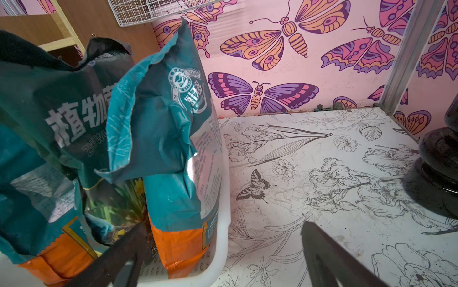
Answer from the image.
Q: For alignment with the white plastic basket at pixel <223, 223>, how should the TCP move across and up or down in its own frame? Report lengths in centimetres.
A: Left 0.3 centimeters, down 9.1 centimeters.
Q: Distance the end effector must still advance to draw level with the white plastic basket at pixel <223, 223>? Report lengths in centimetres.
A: 7.7 centimeters.
